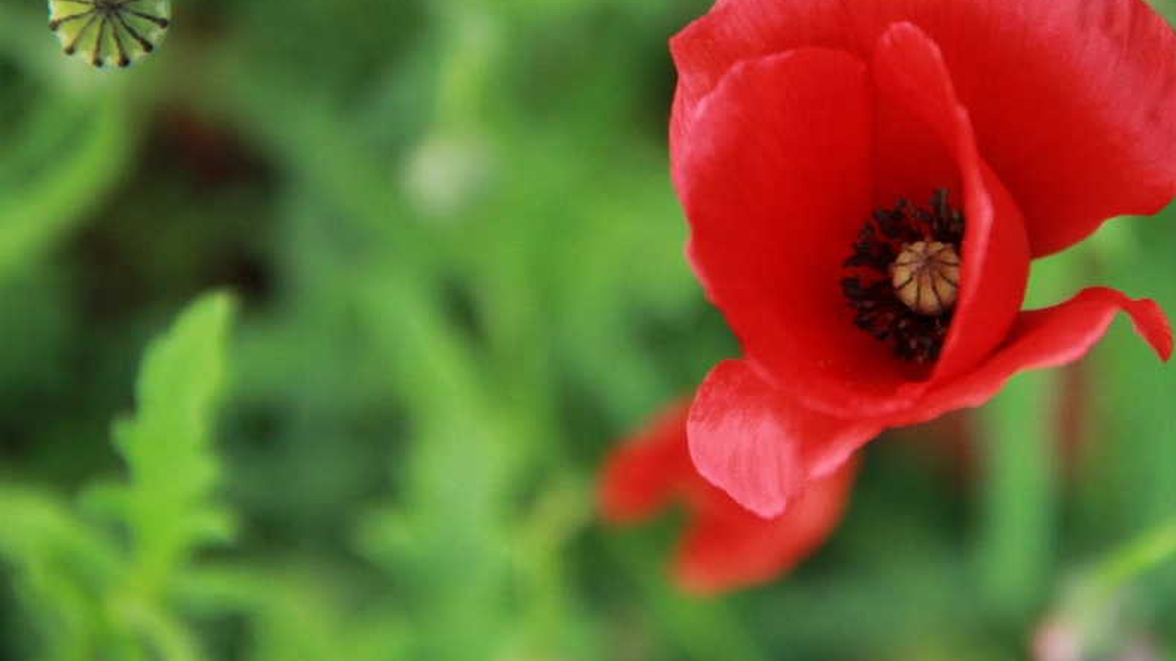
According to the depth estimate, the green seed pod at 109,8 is 23.4 cm from the camera.
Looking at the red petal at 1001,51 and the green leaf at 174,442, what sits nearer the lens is the red petal.
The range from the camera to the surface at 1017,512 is 37.5 cm.
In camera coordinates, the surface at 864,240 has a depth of 25.4 cm.
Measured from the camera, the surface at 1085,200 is 23.3 cm away.
